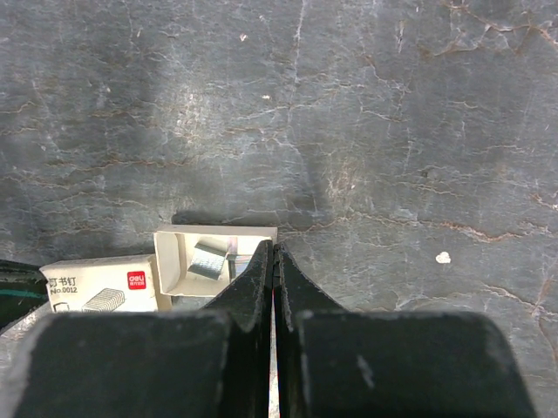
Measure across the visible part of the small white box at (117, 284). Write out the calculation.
Actual span ≈ 5.3 cm
Edge pixels: (48, 290), (158, 282)
Apparent span = √((158 − 48)² + (290 − 282)²) = 110 px
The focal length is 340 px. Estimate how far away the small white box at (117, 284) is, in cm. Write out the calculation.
Distance = focal length × actual span / apparent span = 340 × 5.3 / 110 = 16.4 cm
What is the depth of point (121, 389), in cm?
3.0
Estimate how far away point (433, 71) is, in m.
0.14
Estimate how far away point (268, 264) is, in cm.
11.7
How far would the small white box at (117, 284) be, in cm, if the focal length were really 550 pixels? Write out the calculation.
Distance = focal length × actual span / apparent span = 550 × 5.3 / 110 = 26.5 cm
